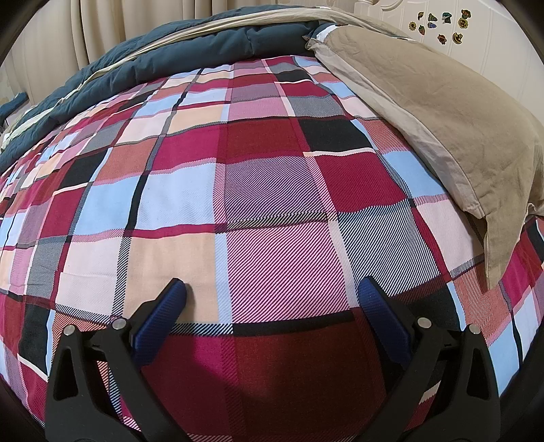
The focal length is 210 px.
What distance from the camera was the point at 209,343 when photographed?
83 millimetres

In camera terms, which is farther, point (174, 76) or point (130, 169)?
point (174, 76)

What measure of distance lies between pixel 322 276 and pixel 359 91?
25.1cm

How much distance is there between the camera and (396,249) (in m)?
0.11

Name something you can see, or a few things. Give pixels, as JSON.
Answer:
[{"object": "white headboard", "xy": [476, 51]}, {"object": "tan pillow", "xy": [442, 115]}]

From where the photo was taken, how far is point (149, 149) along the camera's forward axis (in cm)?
17.0

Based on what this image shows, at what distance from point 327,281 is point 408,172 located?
0.396 feet

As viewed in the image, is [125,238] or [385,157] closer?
[125,238]

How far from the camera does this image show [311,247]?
0.369 feet

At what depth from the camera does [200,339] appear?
8.4cm

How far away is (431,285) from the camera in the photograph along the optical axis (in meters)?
0.09

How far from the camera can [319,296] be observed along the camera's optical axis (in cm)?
9.7

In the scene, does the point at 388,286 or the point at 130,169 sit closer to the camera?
the point at 388,286

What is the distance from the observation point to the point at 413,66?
13.7cm

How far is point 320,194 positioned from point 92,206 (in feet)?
0.60

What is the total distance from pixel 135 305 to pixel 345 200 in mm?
143

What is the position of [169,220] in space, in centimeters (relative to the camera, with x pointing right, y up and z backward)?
(-6.6, 0.0, -12.4)

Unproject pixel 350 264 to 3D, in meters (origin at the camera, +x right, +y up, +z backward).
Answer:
(0.042, -0.024, -0.106)
